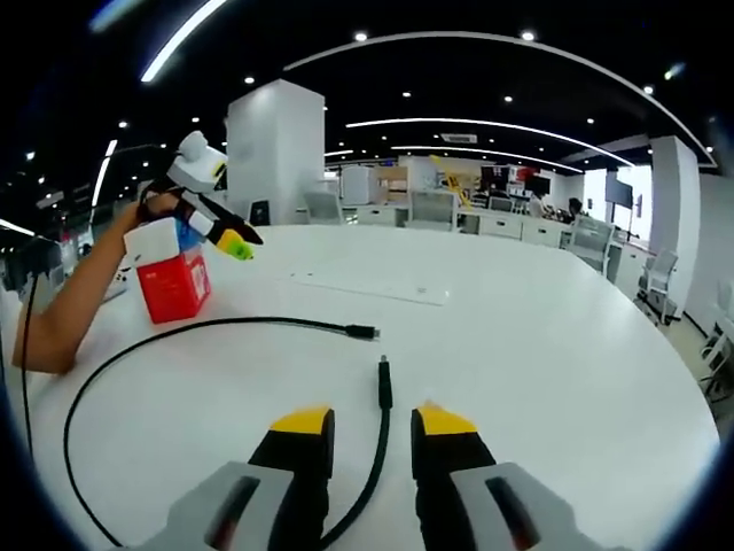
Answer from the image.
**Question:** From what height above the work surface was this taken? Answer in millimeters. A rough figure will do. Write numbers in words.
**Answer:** one hundred forty-five millimetres

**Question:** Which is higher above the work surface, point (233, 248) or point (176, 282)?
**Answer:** point (233, 248)

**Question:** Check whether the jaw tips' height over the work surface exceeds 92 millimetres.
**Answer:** no

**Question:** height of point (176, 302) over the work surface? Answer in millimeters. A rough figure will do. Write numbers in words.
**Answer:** twenty-five millimetres

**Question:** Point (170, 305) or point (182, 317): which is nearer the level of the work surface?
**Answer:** point (182, 317)

